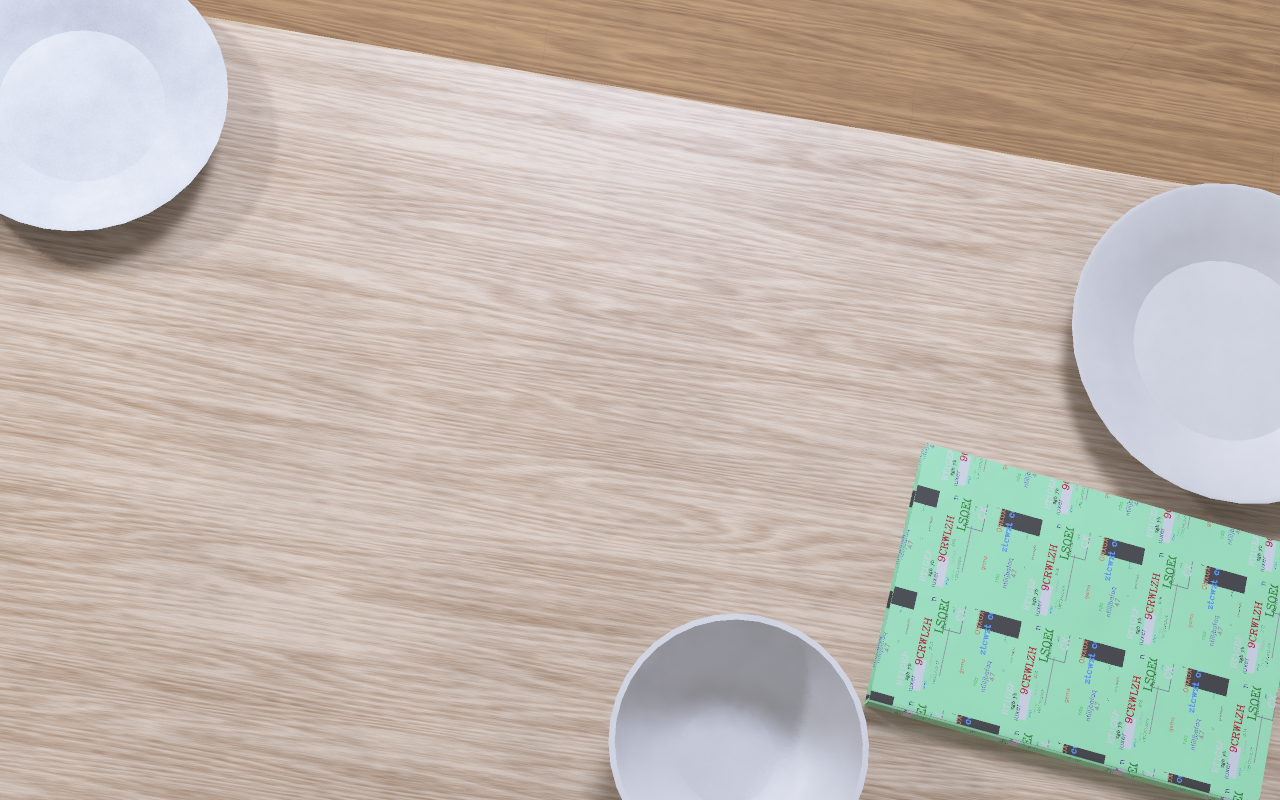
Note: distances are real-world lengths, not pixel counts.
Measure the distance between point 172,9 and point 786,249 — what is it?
0.353m

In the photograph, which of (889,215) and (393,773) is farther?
(889,215)

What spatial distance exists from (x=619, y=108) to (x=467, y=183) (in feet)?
0.311

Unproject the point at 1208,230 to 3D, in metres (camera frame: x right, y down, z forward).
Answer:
(0.313, -0.093, 1.260)

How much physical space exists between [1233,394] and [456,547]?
1.405ft

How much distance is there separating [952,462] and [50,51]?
0.526m

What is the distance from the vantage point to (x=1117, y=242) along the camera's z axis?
4.082 feet

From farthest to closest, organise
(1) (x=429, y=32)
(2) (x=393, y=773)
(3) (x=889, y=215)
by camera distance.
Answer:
(1) (x=429, y=32) → (3) (x=889, y=215) → (2) (x=393, y=773)

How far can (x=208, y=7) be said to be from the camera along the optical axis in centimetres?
193.7

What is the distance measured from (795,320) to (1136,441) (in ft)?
0.627

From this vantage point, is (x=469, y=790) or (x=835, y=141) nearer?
(x=469, y=790)

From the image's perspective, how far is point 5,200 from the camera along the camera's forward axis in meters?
1.181

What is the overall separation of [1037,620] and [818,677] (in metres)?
0.125

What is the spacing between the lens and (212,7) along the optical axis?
193.7cm

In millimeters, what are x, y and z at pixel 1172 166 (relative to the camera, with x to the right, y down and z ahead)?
(464, -203, 1995)

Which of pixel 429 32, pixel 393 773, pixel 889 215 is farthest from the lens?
pixel 429 32

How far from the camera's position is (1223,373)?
1.244 metres

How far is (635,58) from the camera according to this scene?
196.8cm

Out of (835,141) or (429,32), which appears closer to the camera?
(835,141)

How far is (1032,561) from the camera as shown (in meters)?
1.192

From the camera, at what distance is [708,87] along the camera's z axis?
6.455ft

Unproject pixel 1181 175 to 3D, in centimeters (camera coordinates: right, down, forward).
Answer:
(47.1, -19.5, 199.4)

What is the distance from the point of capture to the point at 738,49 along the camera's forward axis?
1981 millimetres
